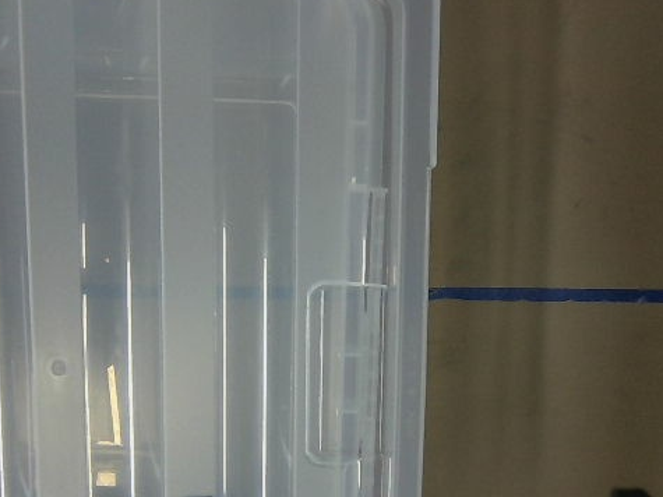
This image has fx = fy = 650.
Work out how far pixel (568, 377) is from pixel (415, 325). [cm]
24.4 cm

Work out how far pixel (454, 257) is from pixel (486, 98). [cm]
11.6 cm

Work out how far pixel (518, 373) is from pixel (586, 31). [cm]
25.3 cm

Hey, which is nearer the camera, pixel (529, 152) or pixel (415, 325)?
pixel (415, 325)

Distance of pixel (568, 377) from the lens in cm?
47.5 cm

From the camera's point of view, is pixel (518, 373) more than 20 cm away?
yes

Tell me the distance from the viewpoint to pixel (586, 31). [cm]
45.4 cm

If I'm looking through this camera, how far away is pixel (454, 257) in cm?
47.0 cm

